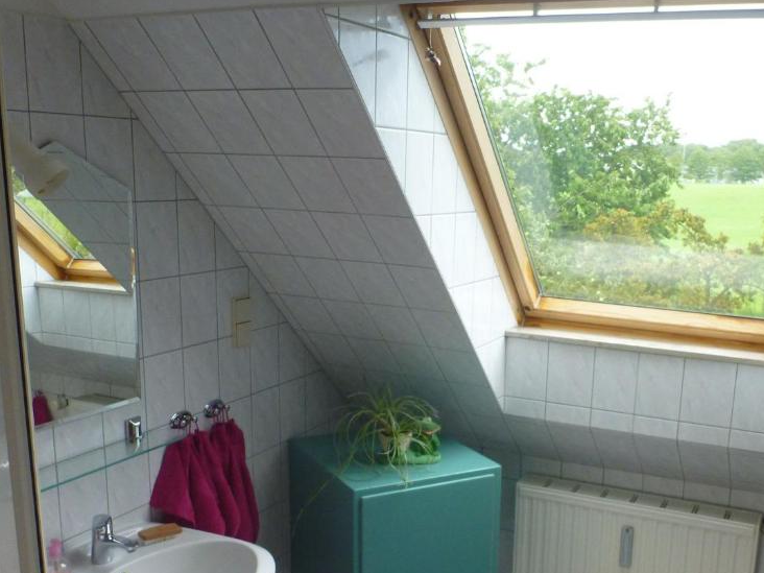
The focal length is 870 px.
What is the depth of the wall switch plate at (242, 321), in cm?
256.4
